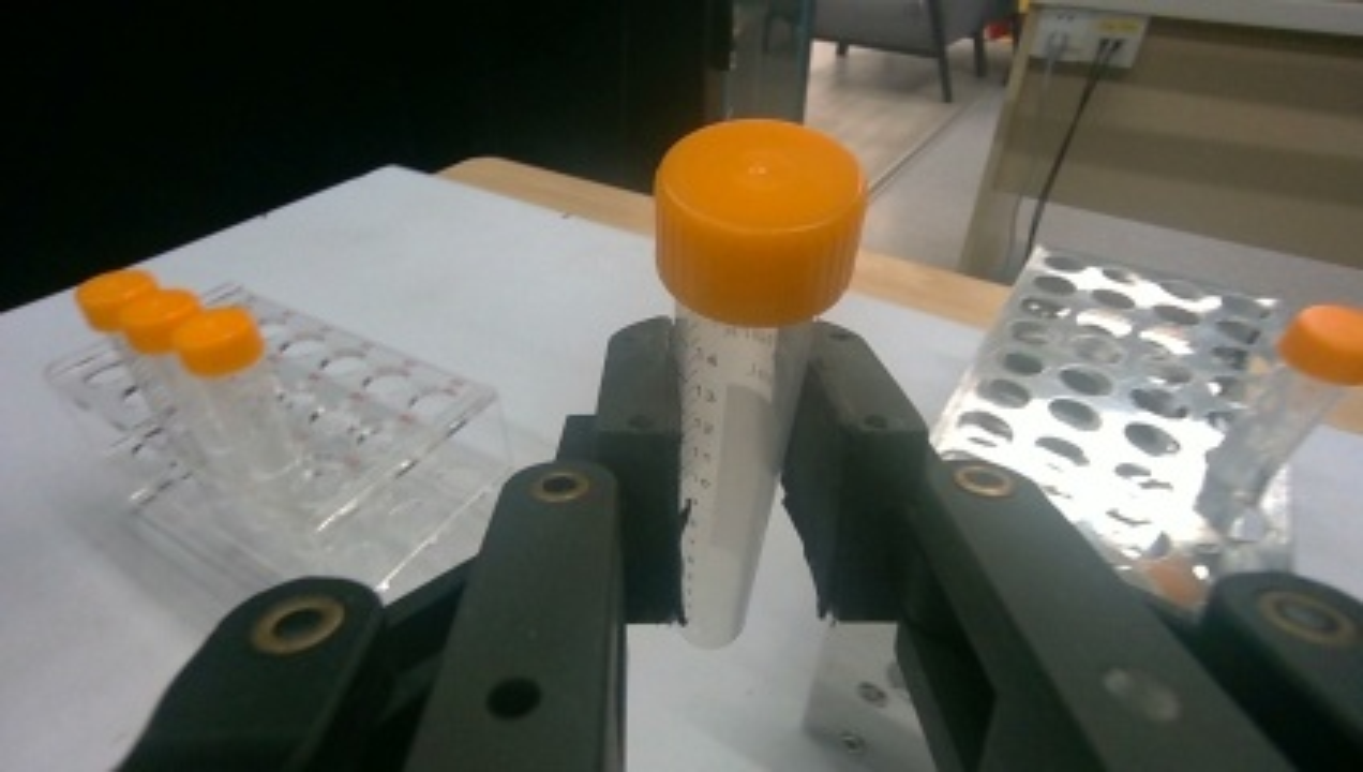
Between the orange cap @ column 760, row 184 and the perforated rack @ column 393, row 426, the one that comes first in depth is the orange cap.
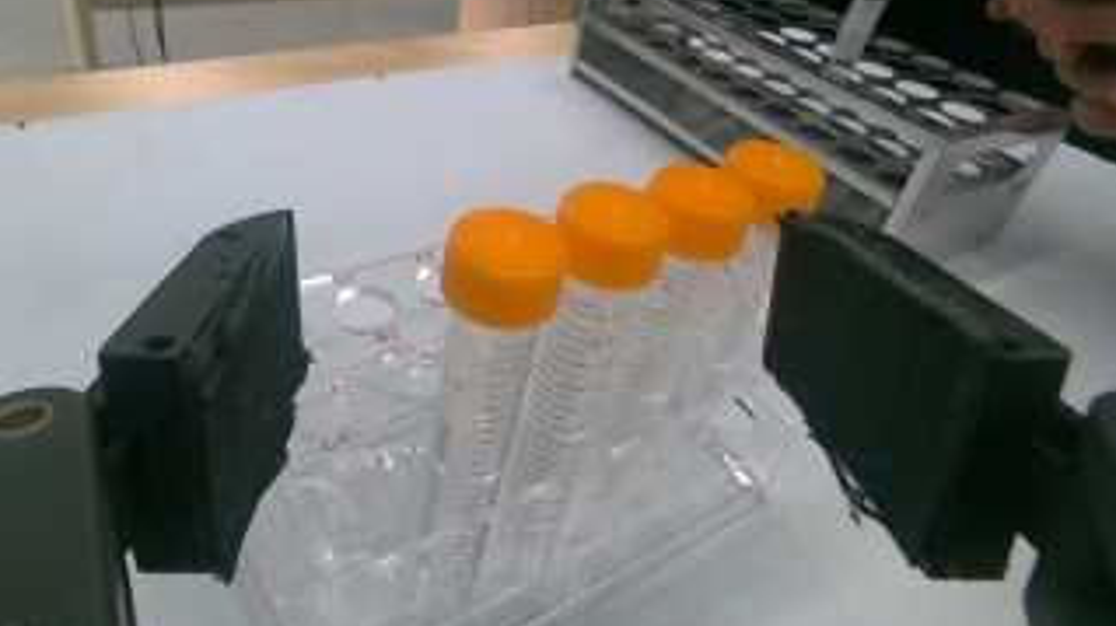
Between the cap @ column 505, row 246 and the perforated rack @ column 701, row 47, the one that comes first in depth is the cap.
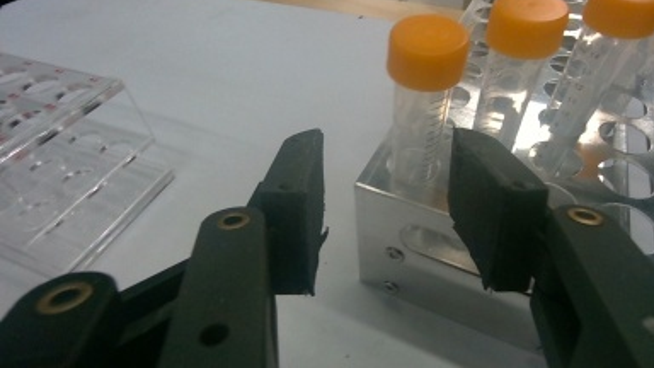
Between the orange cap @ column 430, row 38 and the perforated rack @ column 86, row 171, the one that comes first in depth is the orange cap.
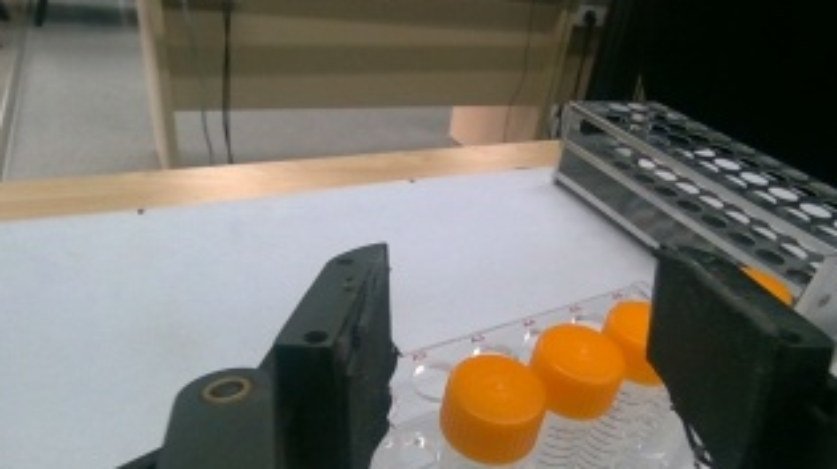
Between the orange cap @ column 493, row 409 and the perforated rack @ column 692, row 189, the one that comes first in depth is the orange cap.
